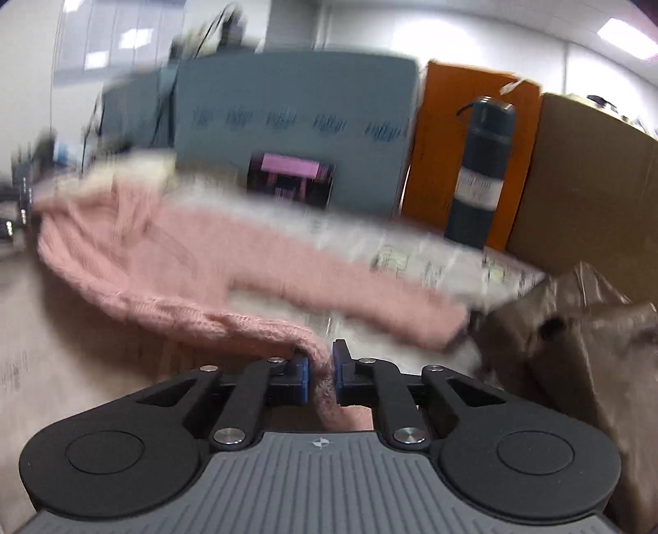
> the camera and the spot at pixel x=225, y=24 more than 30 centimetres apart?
Yes.
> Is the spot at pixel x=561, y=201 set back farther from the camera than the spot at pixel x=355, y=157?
No.
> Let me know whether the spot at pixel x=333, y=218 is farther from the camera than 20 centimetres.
Yes.
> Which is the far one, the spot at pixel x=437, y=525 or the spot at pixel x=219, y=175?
The spot at pixel x=219, y=175.
